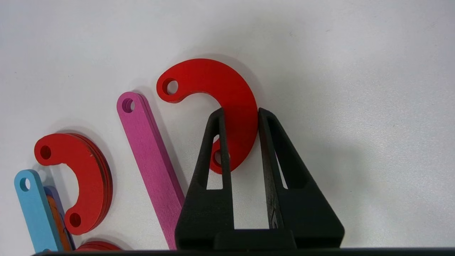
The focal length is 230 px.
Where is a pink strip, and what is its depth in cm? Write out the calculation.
Location: (149, 152)
Edges: (141, 174), (171, 162)
Span in the image = √((171 - 141)² + (174 - 162)²) = 32 px
Actual span ≈ 1.9 cm
Depth = focal length · actual span / span in the image = 230 · 1.9 / 32 = 13.7 cm
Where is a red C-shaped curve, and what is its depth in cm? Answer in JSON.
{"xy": [228, 92], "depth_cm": 11.6}
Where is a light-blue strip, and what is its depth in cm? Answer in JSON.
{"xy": [33, 209], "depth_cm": 14.6}
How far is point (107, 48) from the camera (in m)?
0.141
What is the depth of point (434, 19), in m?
0.097
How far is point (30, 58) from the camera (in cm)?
15.8
